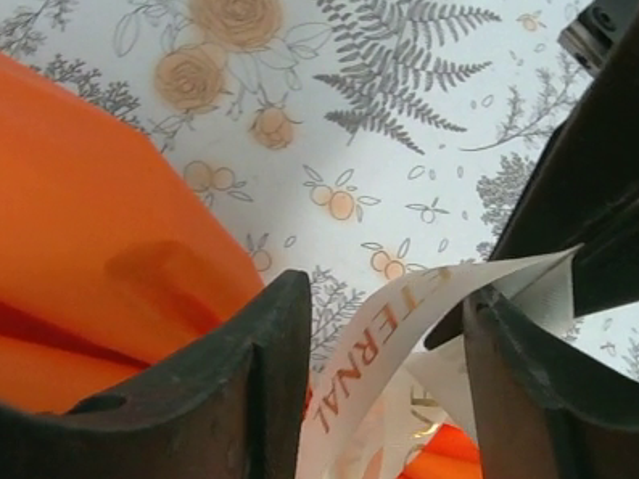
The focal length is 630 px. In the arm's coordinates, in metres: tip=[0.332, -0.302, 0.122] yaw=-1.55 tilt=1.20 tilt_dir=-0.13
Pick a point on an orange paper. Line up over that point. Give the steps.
Orange paper: at (16, 222)
Where the gripper would land: (385, 286)
Gap right in the image ≈ -0.087 m
Gap up in the image ≈ 0.016 m
Image right, in the arm's axes = (cos(yaw), sin(yaw)) = (cos(-1.55), sin(-1.55)) = (0.021, -1.000)
Image up, in the arm's axes = (-sin(yaw), cos(yaw)) = (1.000, 0.021)
Move = gap right * image right + gap up * image up = -0.087 * (0.021, -1.000) + 0.016 * (1.000, 0.021) = (0.014, 0.087) m
Target = tip + move = (0.332, -0.302) + (0.014, 0.087) = (0.346, -0.215) m
Distance to move = sqrt(0.014^2 + 0.087^2) = 0.088 m
Lined up before the move (within 0.02 m)? 0.088 >= 0.02, so no
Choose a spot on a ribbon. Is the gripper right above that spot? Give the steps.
Ribbon: at (354, 383)
Where the gripper would land: (385, 286)
Gap right in the image ≈ -0.007 m
Gap up in the image ≈ -0.023 m
Image right, in the arm's axes = (cos(yaw), sin(yaw)) = (cos(-1.55), sin(-1.55)) = (0.021, -1.000)
Image up, in the arm's axes = (-sin(yaw), cos(yaw)) = (1.000, 0.021)
Move = gap right * image right + gap up * image up = -0.007 * (0.021, -1.000) + (-0.023) * (1.000, 0.021) = (-0.023, 0.007) m
Target = tip + move = (0.332, -0.302) + (-0.023, 0.007) = (0.309, -0.295) m
Distance to move = sqrt((-0.023)^2 + 0.007^2) = 0.024 m
Lined up (within 0.02 m)? 0.024 >= 0.02, so no
